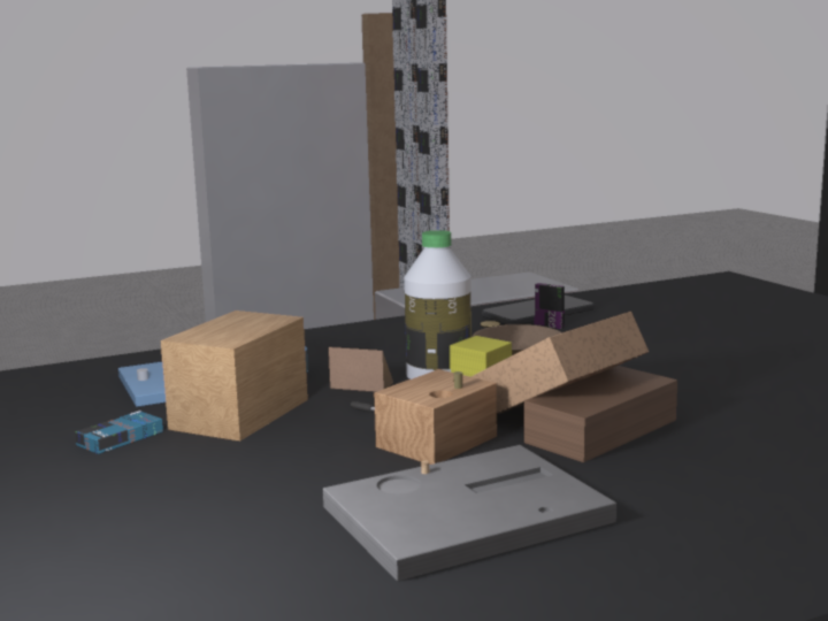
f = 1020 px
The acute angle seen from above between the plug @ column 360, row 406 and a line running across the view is 35 deg.
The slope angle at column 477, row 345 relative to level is 2 deg.
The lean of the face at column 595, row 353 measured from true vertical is 31 deg.
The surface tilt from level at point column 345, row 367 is 90 deg.
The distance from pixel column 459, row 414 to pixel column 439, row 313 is 19.3 centimetres.
